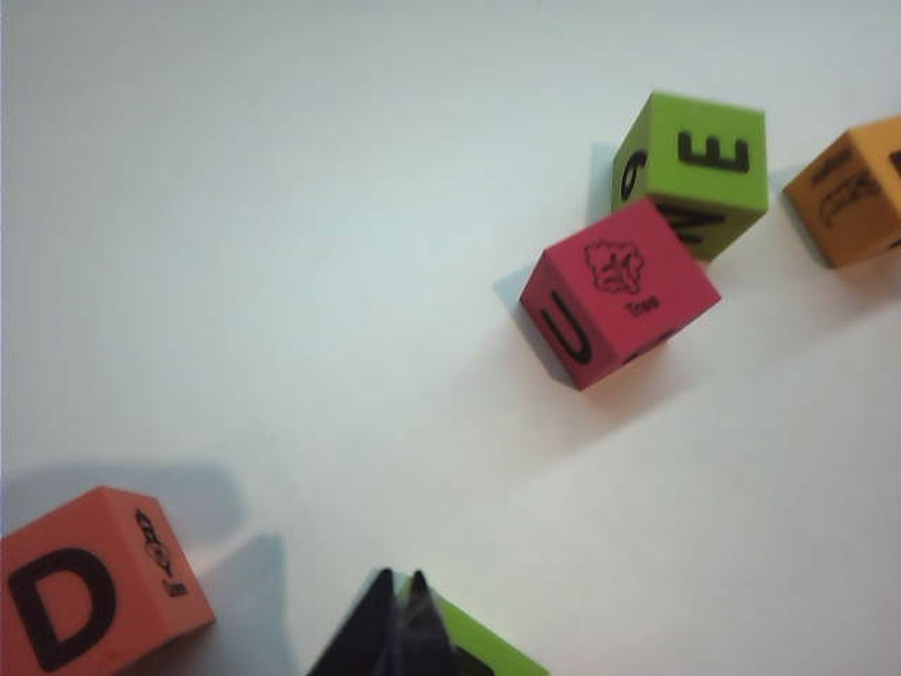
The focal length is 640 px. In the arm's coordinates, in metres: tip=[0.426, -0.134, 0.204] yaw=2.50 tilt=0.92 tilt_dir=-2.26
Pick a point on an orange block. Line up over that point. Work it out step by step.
Orange block: at (102, 587)
Where the gripper would land: (410, 608)
Gap right in the picture ≈ -0.090 m
Gap up in the picture ≈ 0.004 m
Picture right, in the arm's axes = (cos(yaw), sin(yaw)) = (cos(2.50), sin(2.50)) = (-0.801, 0.598)
Picture up, in the arm's axes = (-sin(yaw), cos(yaw)) = (-0.598, -0.801)
Move = gap right * picture right + gap up * picture up = -0.090 * (-0.801, 0.598) + 0.004 * (-0.598, -0.801) = (0.070, -0.057) m
Target = tip + move = (0.426, -0.134) + (0.070, -0.057) = (0.496, -0.191) m
Length of the move = sqrt(0.070^2 + (-0.057)^2) = 0.090 m
Lined up to begin with (within 0.02 m)? 0.090 >= 0.02, so no
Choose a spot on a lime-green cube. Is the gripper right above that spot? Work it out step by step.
Lime-green cube: at (693, 155)
Where the gripper would land: (410, 608)
Gap right in the picture ≈ 0.108 m
Gap up in the picture ≈ 0.176 m
Picture right, in the arm's axes = (cos(yaw), sin(yaw)) = (cos(2.50), sin(2.50)) = (-0.801, 0.598)
Picture up, in the arm's axes = (-sin(yaw), cos(yaw)) = (-0.598, -0.801)
Move = gap right * picture right + gap up * picture up = 0.108 * (-0.801, 0.598) + 0.176 * (-0.598, -0.801) = (-0.192, -0.076) m
Target = tip + move = (0.426, -0.134) + (-0.192, -0.076) = (0.234, -0.210) m
Length of the move = sqrt((-0.192)^2 + (-0.076)^2) = 0.206 m
Lined up (within 0.02 m)? 0.206 >= 0.02, so no
